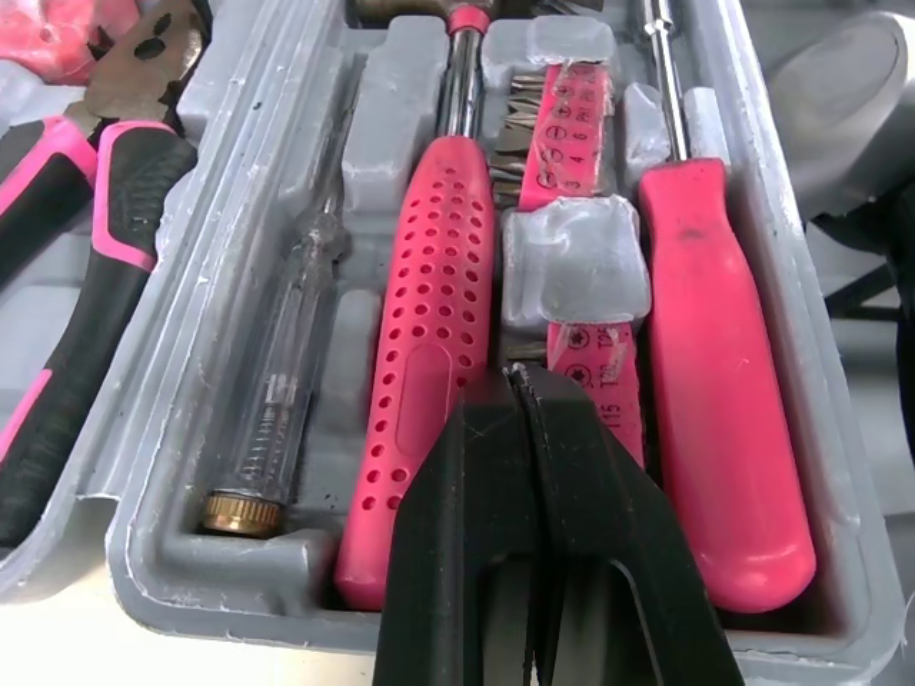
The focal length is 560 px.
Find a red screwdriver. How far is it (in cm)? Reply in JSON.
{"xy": [715, 372], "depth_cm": 9.4}
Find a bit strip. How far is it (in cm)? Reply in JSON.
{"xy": [565, 129], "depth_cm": 12.7}
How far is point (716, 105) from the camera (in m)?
0.132
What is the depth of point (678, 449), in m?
0.091
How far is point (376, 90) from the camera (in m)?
0.136
